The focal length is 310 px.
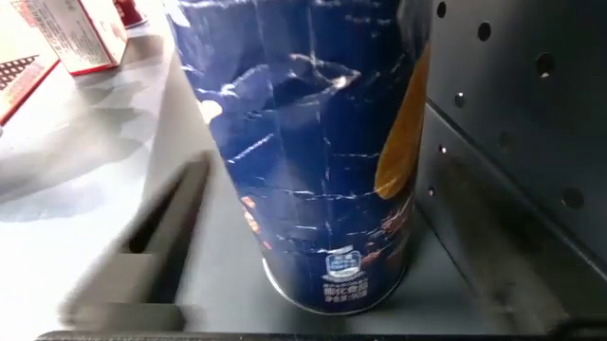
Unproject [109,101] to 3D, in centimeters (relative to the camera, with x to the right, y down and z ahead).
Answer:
(-17.2, -6.0, 27.7)

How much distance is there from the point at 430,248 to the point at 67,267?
182mm

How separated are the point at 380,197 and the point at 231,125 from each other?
0.042 meters

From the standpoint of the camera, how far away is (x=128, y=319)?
61 mm

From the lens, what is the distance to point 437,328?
12.3 centimetres

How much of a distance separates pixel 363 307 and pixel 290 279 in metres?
0.035

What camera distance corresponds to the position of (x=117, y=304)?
6.2 centimetres

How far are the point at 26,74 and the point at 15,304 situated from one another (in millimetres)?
296

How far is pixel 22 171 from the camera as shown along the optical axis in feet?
0.705

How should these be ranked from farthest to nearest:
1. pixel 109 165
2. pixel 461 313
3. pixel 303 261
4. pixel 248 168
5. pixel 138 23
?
1. pixel 138 23
2. pixel 109 165
3. pixel 461 313
4. pixel 303 261
5. pixel 248 168

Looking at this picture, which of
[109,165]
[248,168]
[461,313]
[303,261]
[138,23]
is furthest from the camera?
[138,23]

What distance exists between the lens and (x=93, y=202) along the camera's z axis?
18.9 centimetres

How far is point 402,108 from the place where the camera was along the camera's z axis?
6.6cm

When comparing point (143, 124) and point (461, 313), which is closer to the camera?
point (461, 313)

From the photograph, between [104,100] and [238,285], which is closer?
[238,285]

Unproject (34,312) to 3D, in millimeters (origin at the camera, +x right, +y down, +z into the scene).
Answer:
(-125, 67, 146)

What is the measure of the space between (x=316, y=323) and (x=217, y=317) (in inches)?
1.71

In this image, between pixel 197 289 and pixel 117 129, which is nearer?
pixel 197 289

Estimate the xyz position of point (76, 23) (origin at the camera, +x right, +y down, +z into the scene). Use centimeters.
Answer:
(-21.5, -14.0, 29.5)

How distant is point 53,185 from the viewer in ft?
0.667

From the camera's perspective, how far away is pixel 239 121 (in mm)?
66

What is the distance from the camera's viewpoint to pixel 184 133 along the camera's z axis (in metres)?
0.231
